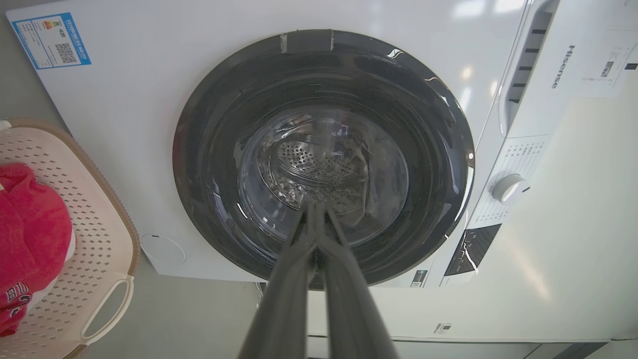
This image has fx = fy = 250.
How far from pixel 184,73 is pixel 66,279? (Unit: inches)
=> About 15.1 inches, straight-line.
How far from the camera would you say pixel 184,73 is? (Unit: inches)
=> I'd say 12.9 inches.
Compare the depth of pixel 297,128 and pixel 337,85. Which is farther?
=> Looks like pixel 297,128.
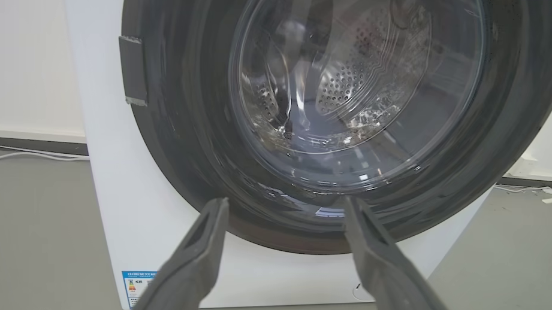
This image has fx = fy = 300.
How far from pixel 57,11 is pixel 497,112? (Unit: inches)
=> About 38.6 inches, straight-line.
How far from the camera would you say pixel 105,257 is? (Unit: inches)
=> I'd say 24.1 inches.
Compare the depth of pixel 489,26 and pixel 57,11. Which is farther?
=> Looks like pixel 57,11.
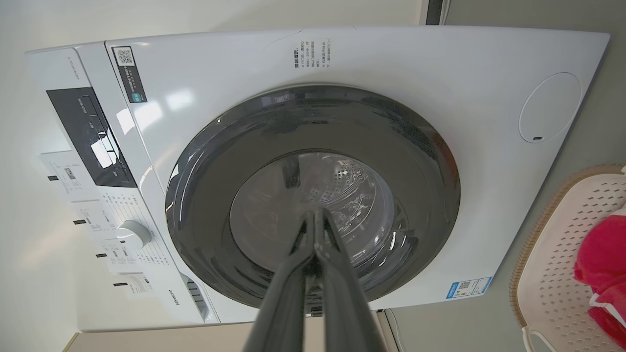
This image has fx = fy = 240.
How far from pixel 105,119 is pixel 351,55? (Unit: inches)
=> About 12.3 inches, straight-line.
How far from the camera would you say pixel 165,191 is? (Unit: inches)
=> I'd say 13.3 inches.
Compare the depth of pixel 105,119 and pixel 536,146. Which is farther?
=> Looks like pixel 536,146.
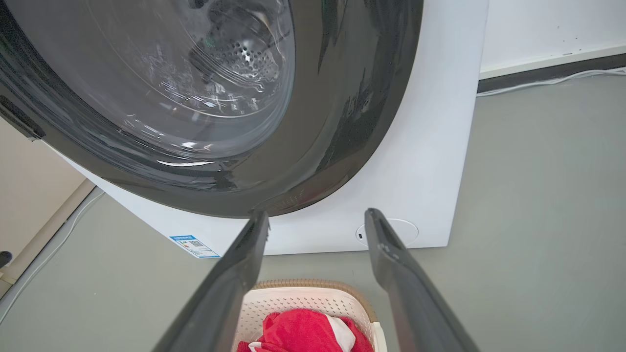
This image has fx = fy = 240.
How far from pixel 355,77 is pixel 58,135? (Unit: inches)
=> About 14.9 inches, straight-line.
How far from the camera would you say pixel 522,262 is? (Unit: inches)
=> I'd say 14.9 inches.
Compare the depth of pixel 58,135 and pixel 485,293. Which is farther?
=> Looks like pixel 485,293.
